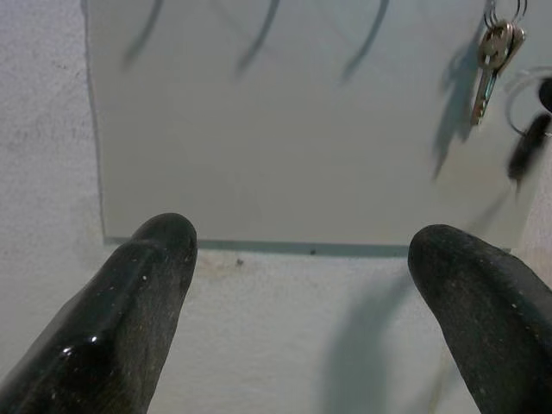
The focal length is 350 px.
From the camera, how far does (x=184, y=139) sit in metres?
0.22

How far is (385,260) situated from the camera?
260mm

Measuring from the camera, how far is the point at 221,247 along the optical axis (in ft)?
0.81

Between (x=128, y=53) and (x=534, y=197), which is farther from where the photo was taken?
(x=534, y=197)

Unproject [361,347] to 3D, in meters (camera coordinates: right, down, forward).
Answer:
(0.067, 0.114, 0.287)

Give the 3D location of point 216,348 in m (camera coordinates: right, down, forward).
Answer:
(-0.051, 0.112, 0.278)

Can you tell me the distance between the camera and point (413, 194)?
0.24 meters

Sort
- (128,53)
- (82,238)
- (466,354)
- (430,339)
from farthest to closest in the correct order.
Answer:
(430,339) → (82,238) → (128,53) → (466,354)

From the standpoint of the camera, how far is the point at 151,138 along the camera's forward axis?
0.717 feet

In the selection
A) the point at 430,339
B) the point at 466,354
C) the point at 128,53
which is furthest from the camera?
the point at 430,339

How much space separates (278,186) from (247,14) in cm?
10.4

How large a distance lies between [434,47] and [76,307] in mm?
228

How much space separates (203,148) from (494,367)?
191 mm

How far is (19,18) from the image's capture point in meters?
0.19

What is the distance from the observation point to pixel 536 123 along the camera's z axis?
9.04 inches

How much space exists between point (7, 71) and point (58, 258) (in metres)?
0.12

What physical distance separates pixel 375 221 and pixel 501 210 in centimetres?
9.2

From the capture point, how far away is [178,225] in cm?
9.3

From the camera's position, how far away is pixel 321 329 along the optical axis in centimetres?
27.8

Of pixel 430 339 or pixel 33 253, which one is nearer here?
pixel 33 253

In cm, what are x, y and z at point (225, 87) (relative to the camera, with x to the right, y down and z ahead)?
(-3.3, -7.3, 21.1)

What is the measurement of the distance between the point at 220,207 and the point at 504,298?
19.0cm

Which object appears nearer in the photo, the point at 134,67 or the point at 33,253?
the point at 134,67
